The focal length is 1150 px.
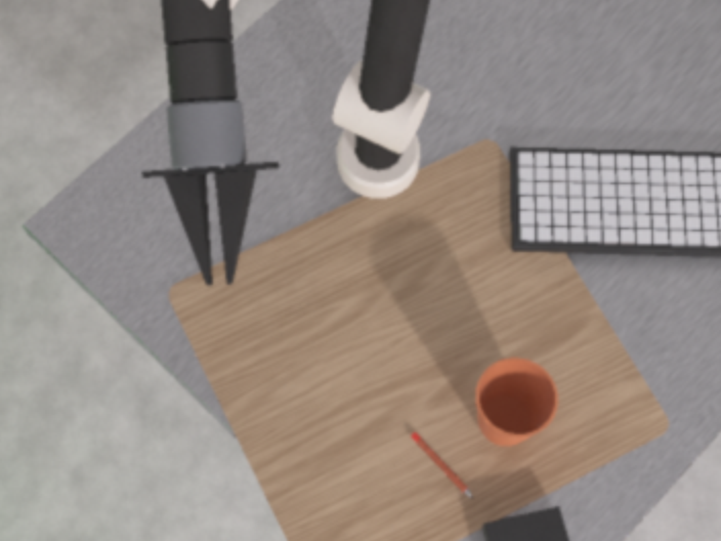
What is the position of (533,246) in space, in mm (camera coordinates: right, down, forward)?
(199, -27, 1331)

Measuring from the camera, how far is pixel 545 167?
4.487 feet

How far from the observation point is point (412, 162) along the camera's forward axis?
134.4 centimetres

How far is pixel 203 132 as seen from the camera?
93.6 cm

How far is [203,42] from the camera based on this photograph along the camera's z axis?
0.934 m

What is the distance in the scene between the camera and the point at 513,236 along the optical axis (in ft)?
4.381

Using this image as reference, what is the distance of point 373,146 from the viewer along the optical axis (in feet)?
4.223

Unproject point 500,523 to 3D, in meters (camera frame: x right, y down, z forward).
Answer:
(0.147, 0.265, 1.201)

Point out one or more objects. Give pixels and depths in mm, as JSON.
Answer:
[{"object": "keyboard", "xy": [642, 203], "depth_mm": 1349}, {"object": "cup", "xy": [515, 400], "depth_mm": 1273}]

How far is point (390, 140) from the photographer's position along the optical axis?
48.67 inches

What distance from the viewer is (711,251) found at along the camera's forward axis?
133.1 cm
